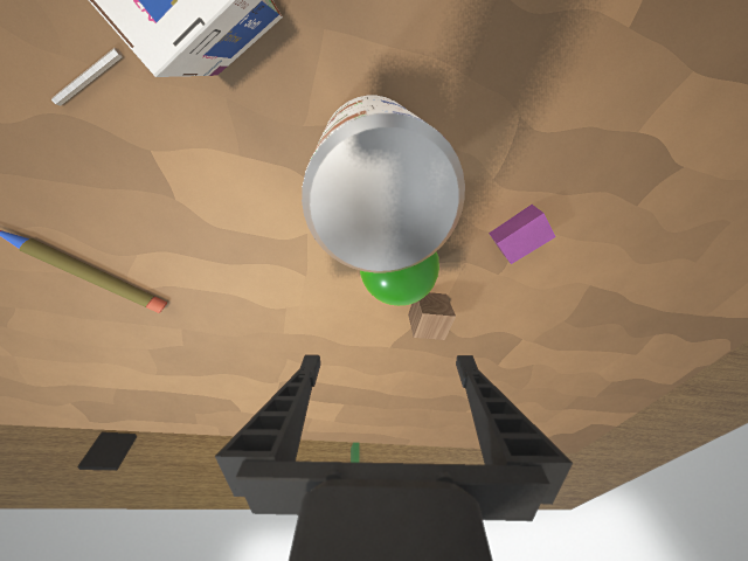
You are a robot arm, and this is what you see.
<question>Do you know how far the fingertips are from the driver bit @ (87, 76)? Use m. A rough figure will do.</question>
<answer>0.25 m</answer>
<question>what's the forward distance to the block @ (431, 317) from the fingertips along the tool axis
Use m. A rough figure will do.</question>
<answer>0.11 m</answer>
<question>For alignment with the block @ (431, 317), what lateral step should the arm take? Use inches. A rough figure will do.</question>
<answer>Right by 2 in</answer>
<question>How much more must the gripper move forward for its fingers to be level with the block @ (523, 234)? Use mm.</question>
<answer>124 mm</answer>
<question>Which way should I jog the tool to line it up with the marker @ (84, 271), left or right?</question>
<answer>Left</answer>
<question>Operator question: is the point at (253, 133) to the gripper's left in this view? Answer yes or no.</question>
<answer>Yes</answer>
